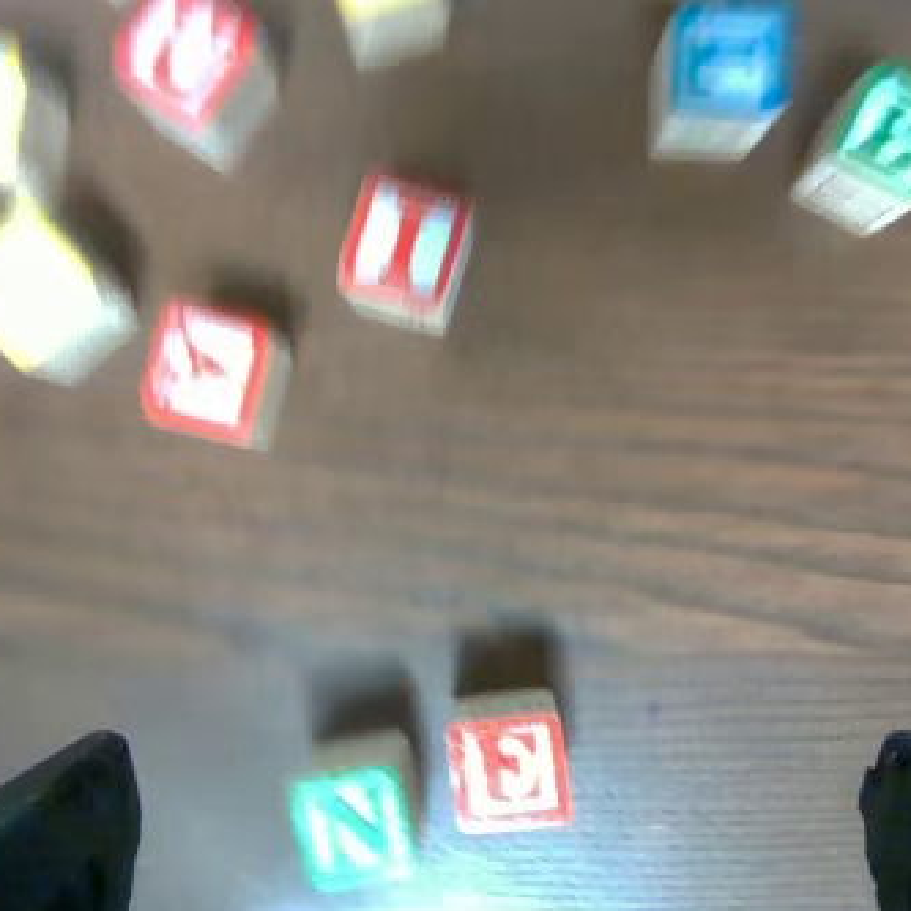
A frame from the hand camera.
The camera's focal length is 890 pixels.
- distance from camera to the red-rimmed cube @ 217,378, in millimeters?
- approx. 235 mm
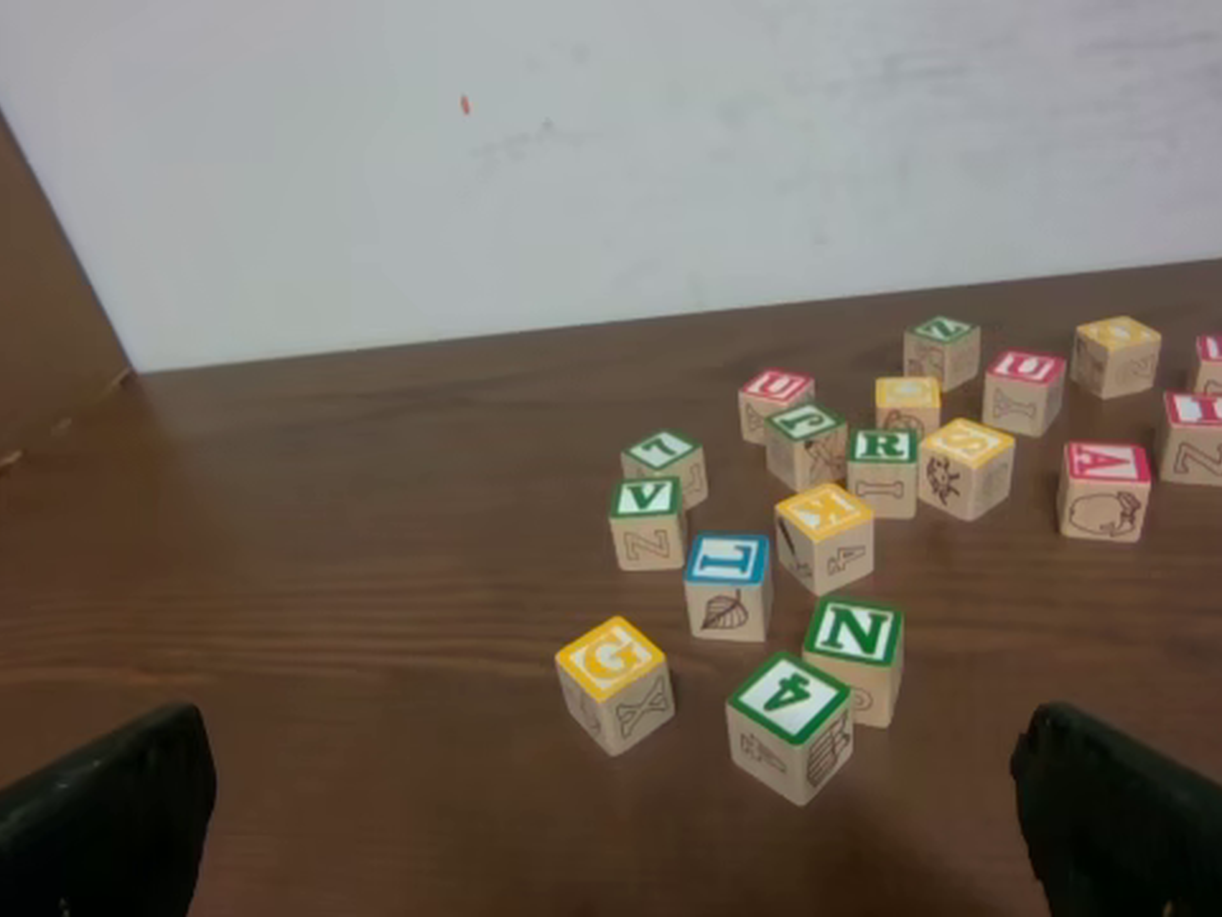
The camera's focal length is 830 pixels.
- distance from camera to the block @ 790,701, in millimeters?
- approx. 264 mm
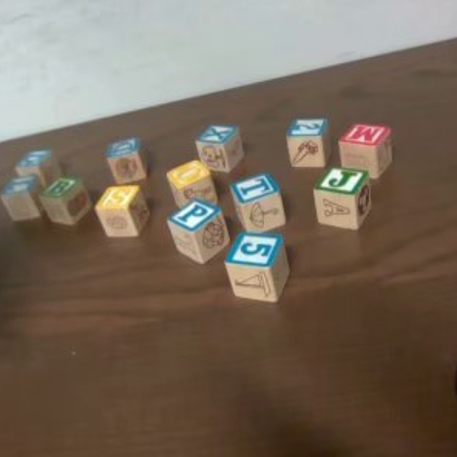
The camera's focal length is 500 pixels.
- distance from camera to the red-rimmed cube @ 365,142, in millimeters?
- approx. 376 mm
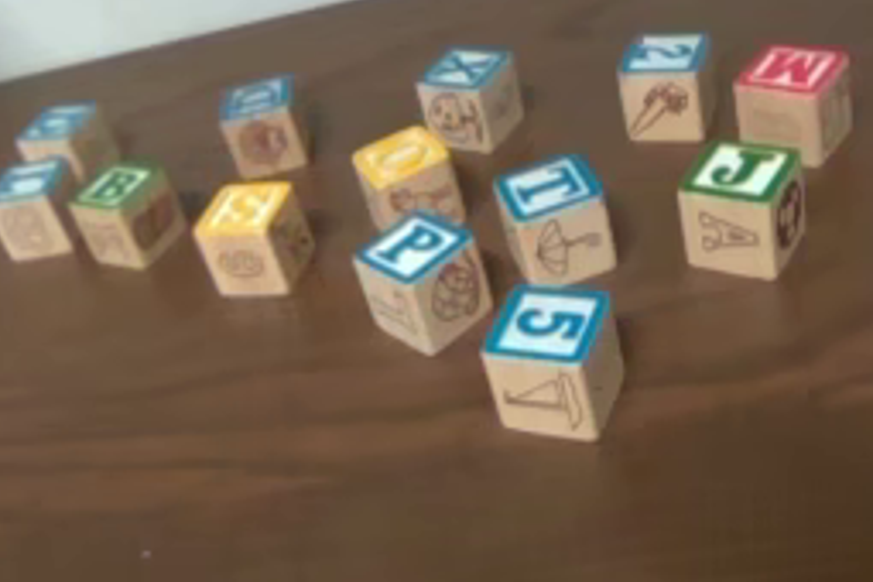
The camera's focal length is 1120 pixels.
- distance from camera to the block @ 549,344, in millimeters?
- approx. 303 mm
